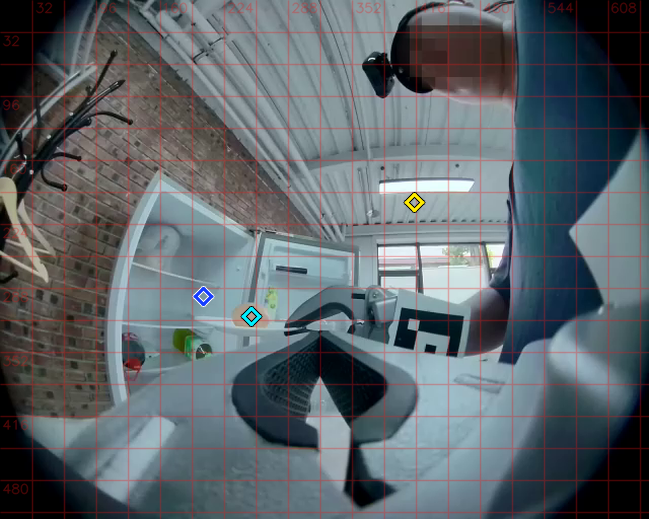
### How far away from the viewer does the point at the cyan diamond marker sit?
around 18.7 cm

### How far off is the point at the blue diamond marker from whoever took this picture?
around 67.9 cm

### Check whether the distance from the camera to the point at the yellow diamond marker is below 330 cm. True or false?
true

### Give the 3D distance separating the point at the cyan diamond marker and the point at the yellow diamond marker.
around 294.1 cm

